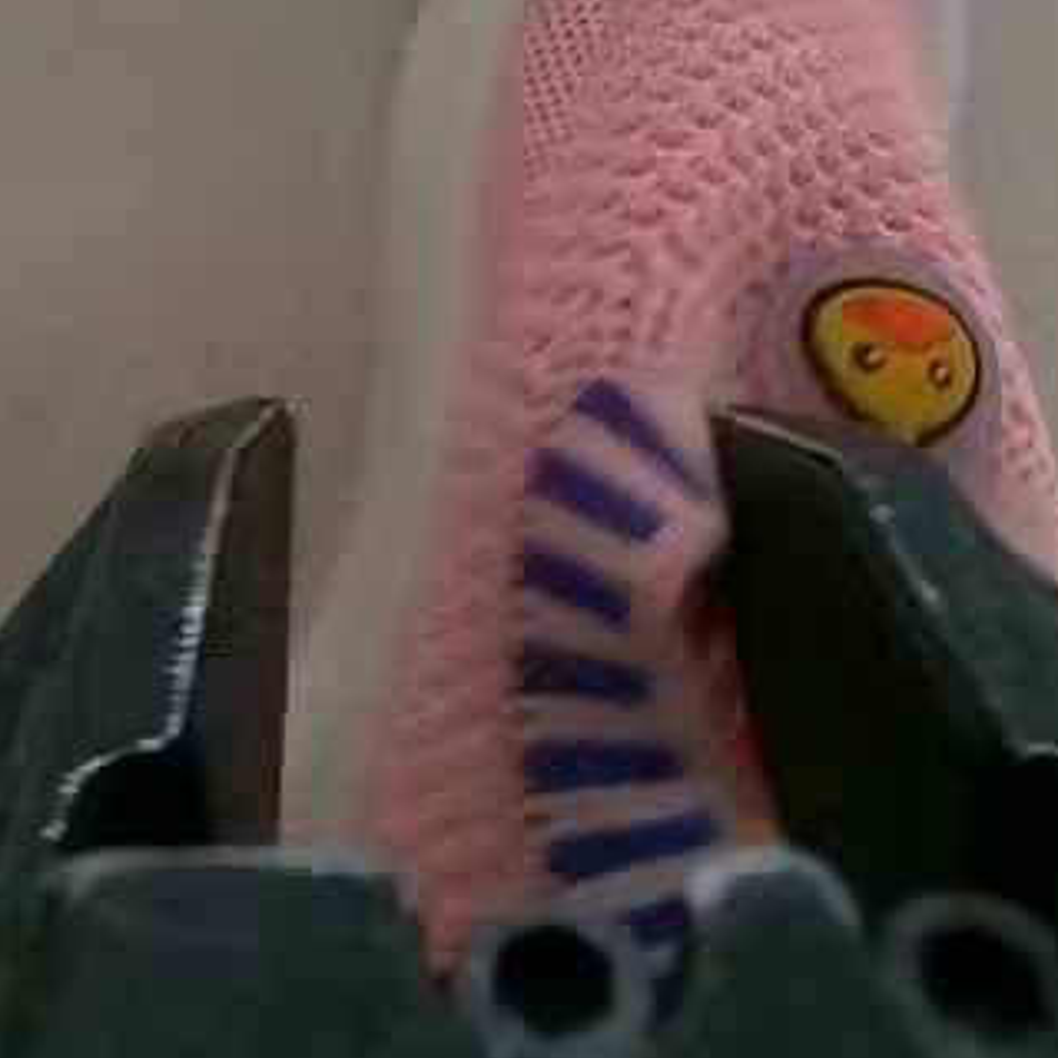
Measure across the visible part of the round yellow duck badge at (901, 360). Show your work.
Real span ≈ 1.6 cm
Edge pixels: (804, 312), (976, 398)
Span in pixels = √((976 − 804)² + (398 − 312)²) = 192 px
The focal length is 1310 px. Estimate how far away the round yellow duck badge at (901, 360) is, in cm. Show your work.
Distance = focal length × real span ÷ span in pixels = 1310 × 1.6 ÷ 192 = 10.9 cm
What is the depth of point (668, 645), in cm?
9.1
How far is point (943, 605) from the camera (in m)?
0.070
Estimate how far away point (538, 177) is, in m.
0.119
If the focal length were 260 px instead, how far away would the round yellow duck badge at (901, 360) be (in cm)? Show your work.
Distance = focal length × real span ÷ span in pixels = 260 × 1.6 ÷ 192 = 2.2 cm
